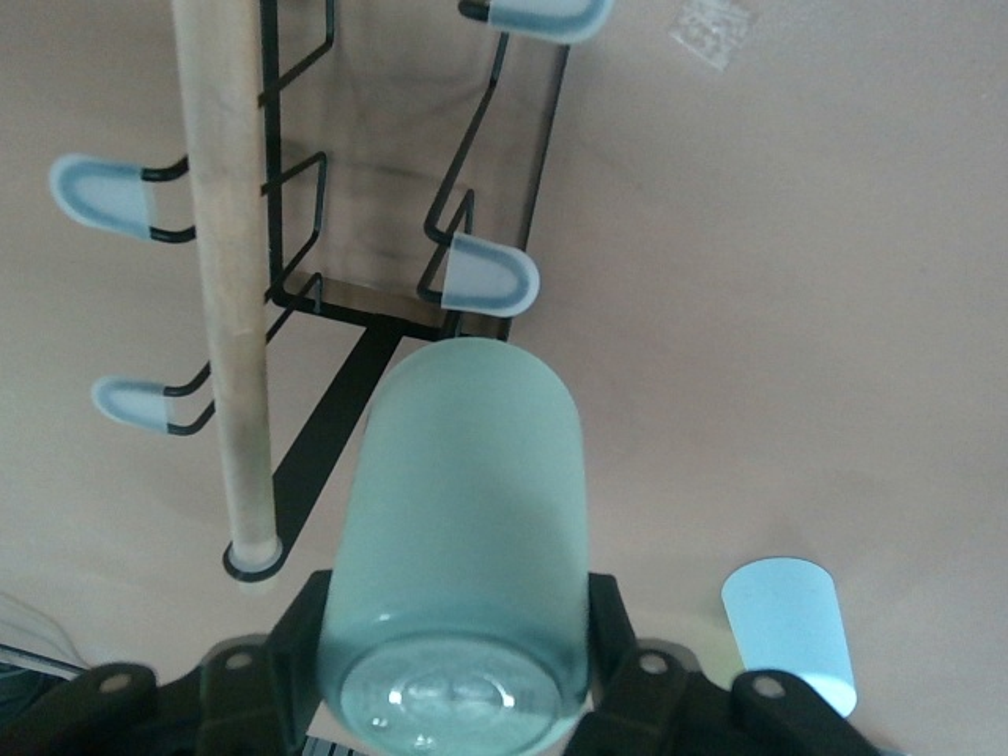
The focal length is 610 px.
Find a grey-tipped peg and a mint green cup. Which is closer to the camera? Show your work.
Grey-tipped peg: at (490, 282), depth ≈ 15.9 cm
Mint green cup: at (465, 522), depth ≈ 12.4 cm
Compare the depths: 12.4 < 15.9
Closer to the camera: mint green cup
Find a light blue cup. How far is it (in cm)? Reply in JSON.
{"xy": [788, 632], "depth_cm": 38.0}
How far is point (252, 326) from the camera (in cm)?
14.6
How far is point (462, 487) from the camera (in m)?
0.13
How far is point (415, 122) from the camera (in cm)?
28.2
